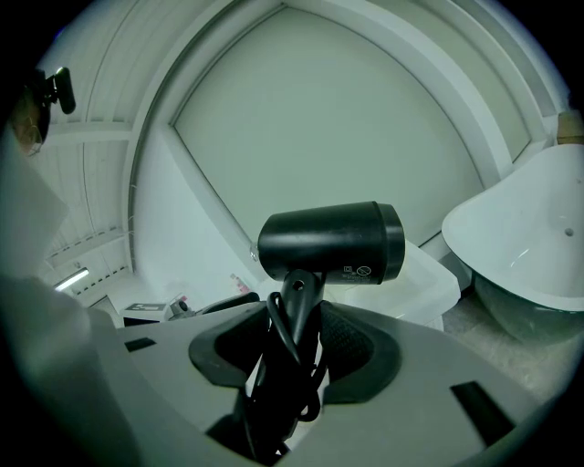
### Compute the depth of pixel 228,141 in camera coordinates. Answer in cm.
79.5 centimeters.

### How long would a straight line from pixel 228,141 to pixel 200,181 be? Answer in cm.
36.9 centimeters.

### Checking: how far is pixel 328,125 from my camera right now? Answer in cm.
60.8 centimeters.

### In terms of distance from the camera, does pixel 200,181 exceed pixel 319,179?
Yes.

### Find the distance between pixel 250,121 and the camera. Answer in cm.
71.3 centimeters.

### Give me the range from the camera to pixel 244,264. Answer in cm.
84.1 centimeters.

### Tell me how far into the scene pixel 245,144 sits, measured from the camera. Answer in cm.
77.0 centimeters.

